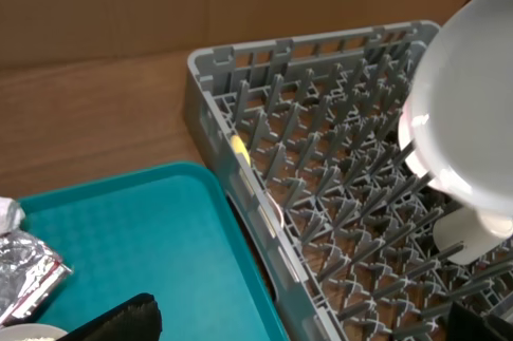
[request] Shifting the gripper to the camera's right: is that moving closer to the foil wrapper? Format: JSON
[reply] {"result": "no"}
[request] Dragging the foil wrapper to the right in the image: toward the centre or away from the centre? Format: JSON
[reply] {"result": "toward the centre"}
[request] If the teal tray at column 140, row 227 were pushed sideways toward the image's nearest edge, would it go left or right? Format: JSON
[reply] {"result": "left"}
